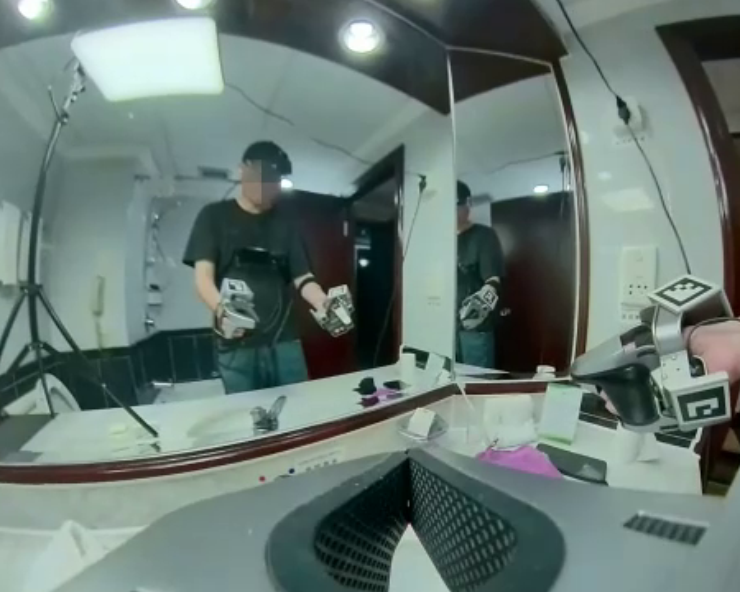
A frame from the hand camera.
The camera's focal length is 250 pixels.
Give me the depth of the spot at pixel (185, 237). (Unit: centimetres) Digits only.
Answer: 188.4
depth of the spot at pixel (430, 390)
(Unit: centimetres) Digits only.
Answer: 54.5
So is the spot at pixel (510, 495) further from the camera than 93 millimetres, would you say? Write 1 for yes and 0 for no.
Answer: 0
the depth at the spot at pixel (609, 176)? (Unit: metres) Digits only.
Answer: 0.458
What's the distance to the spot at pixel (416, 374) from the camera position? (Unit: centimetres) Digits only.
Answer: 98.6
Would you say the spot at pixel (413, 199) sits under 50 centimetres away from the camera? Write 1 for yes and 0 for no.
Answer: 0
